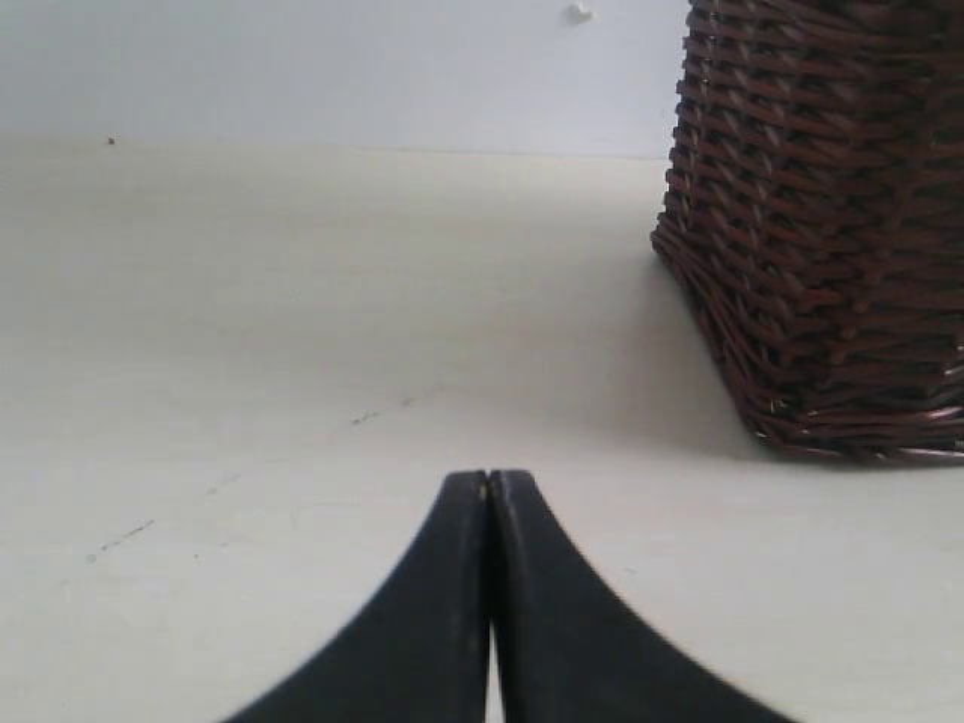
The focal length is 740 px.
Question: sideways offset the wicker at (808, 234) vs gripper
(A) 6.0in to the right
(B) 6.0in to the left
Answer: (A) 6.0in to the right

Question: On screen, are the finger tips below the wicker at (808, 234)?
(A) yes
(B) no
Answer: (A) yes

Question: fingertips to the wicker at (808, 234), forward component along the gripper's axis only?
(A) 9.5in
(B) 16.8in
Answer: (A) 9.5in

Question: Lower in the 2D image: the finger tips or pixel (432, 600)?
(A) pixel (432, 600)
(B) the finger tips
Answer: (A) pixel (432, 600)

